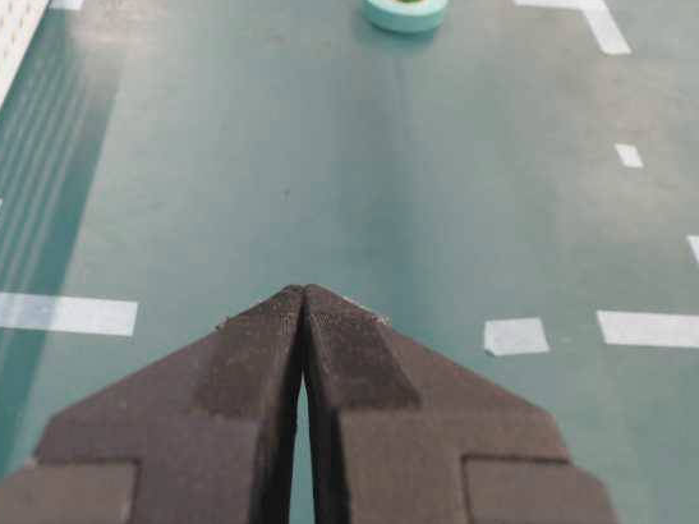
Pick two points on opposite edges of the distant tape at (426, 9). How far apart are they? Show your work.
True size ≈ 5.0 cm
Edges: (363, 5), (446, 5)
Size in pixels = 446 - 363 = 83 px
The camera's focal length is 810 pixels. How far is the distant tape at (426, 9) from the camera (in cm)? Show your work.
Depth = focal length * true size / size in pixels = 810 * 5.0 / 83 = 48.8 cm
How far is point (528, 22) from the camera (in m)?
0.508
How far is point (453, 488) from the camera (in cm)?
7.2
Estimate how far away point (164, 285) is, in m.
0.334
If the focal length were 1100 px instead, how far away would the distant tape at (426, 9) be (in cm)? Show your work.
Depth = focal length * true size / size in pixels = 1100 * 5.0 / 83 = 66.3 cm
